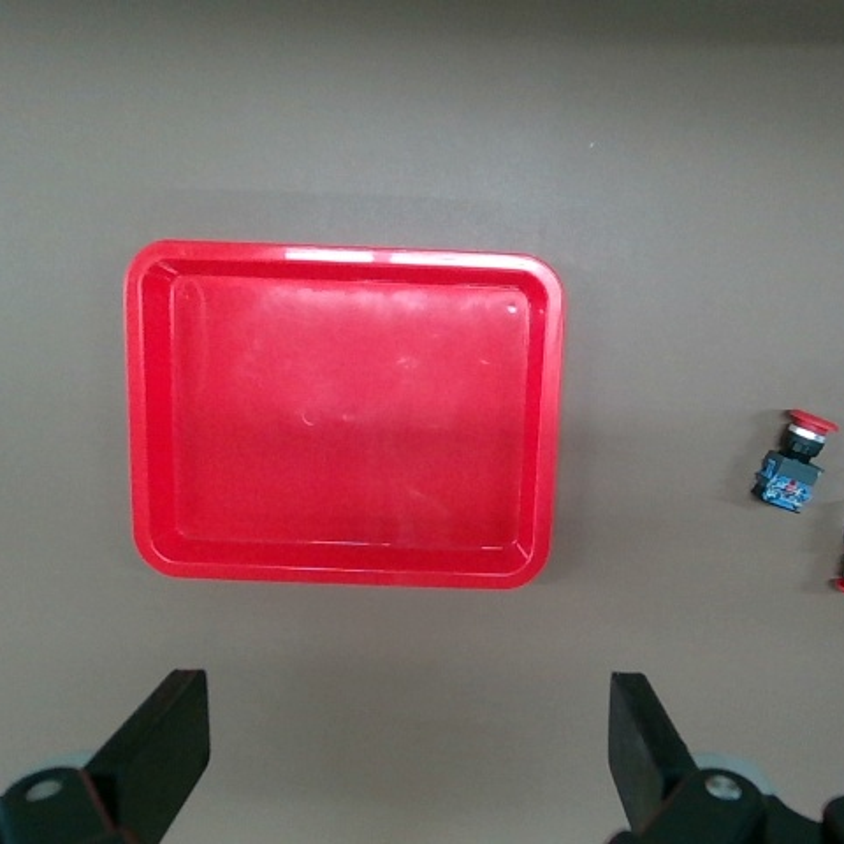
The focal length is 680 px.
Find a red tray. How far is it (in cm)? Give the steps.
Location: (343, 412)
Opposite edges: (129, 407), (558, 424)
Size in pixels = √((558 - 129)² + (424 - 407)²) = 429 px
Actual size ≈ 33.4 cm
Depth = focal length × actual size / size in pixels = 680 × 33.4 / 429 = 52.9 cm
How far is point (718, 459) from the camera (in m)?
0.567
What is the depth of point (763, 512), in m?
0.574
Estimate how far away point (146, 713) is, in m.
0.129
